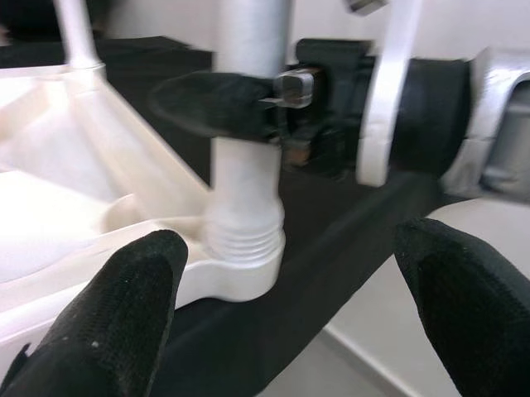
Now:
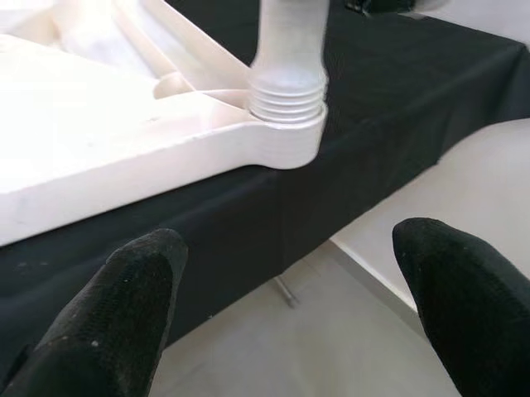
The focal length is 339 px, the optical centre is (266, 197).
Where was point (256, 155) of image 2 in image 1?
[214, 290]
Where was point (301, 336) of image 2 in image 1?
out of view
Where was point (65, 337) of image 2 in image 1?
on the gripper
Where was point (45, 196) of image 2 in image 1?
out of view
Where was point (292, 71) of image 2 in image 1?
[249, 216]
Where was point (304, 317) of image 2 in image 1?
out of view
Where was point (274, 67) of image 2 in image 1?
[231, 212]
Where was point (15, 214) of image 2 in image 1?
out of view
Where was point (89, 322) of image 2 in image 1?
on the gripper
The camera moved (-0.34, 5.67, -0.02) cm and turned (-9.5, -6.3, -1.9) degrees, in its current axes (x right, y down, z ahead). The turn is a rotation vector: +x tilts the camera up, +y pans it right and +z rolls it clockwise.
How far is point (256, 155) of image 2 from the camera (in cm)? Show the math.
In image 1: (214, 290)
Lens distortion: small
Corrected for the turn = (214, 290) rotated by (9.5, 6.3, 1.9) degrees = (251, 230)
Shift in y = 230 - 155 = 75 px
Pixels from centre = 230 - 197 = 33 px
Depth = (focal length * move down - pixels from centre * move ahead) / shift = (339 * 5.67 - 33 * (-0.02)) / 75 = (1922.13 - (-0.66)) / 75 = 1922.79 / 75 = 25.6 cm
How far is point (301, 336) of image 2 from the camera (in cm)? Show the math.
In image 1: out of view, so can't triangulate
Estimated depth ≈ 88.0 cm
